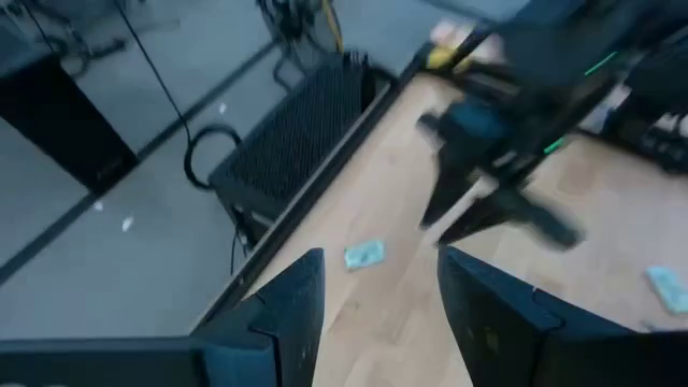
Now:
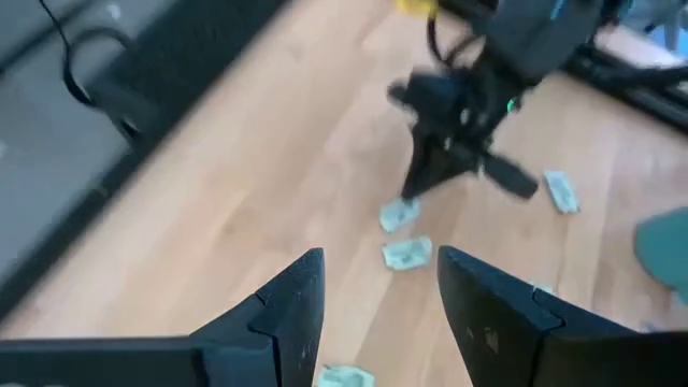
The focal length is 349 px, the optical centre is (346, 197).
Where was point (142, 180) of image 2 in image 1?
[270, 272]
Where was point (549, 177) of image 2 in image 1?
[651, 275]
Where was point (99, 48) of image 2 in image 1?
[210, 139]
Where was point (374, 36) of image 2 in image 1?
hidden
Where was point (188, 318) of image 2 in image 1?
out of view
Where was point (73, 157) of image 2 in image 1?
[182, 230]
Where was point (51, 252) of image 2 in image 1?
hidden
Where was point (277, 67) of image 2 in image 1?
[377, 172]
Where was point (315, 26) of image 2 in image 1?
[407, 134]
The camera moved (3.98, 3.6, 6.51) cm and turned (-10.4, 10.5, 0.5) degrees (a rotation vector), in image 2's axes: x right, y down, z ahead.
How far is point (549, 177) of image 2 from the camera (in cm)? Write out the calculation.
Same point in image 1: (651, 275)
Lens distortion: small
With the camera's turn undone = (651, 275) rotated by (10.4, -10.5, -0.5) degrees = (548, 203)
Parallax in y = 203 − 177 = 26 px
Pixels from centre = 203 − 197 = 6 px
Depth = (focal length × move down − pixels from centre × move ahead) / parallax = (349 × 3.6 − 6 × 6.51) / 26 = (1256.4 − 39.06) / 26 = 1217.34 / 26 = 46.8 cm
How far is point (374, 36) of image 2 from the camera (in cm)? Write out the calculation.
Same point in image 1: hidden, so can't triangulate
Estimated depth ≈ 51.1 cm
